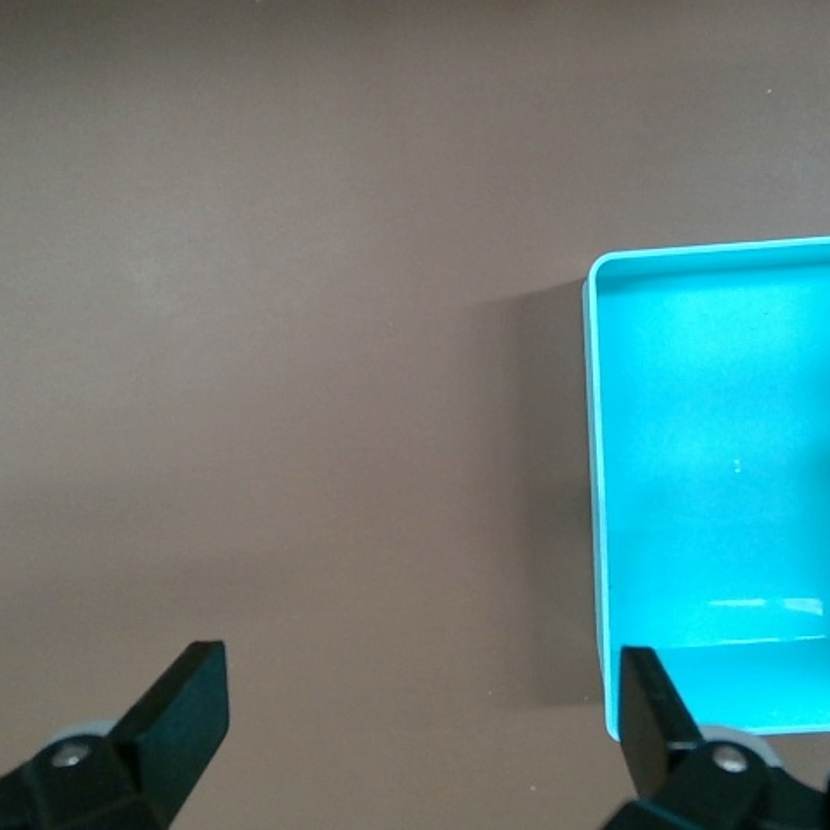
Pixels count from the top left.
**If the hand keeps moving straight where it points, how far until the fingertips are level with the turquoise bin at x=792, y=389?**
33.9 centimeters.

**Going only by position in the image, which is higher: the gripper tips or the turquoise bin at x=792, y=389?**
The turquoise bin at x=792, y=389.

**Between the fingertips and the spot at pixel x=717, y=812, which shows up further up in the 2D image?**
The fingertips.

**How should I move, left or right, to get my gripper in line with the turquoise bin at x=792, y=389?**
Right.

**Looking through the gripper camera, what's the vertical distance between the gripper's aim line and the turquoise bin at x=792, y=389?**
Up: 4.1 centimeters.

